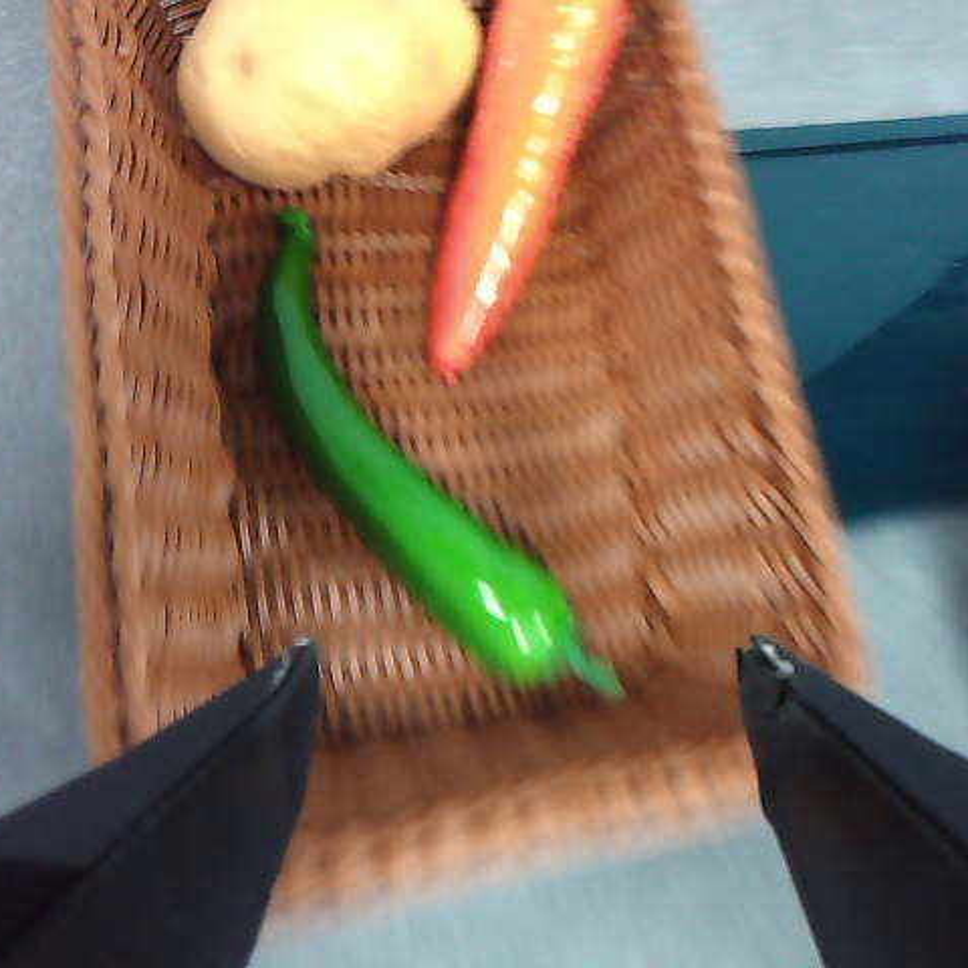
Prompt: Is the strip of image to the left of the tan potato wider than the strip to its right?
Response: No.

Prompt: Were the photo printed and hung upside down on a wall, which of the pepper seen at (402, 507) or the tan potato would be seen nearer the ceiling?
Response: The pepper.

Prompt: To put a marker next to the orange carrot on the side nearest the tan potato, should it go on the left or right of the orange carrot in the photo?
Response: Left.

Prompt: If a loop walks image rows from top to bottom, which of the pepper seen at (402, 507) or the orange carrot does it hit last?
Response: The pepper.

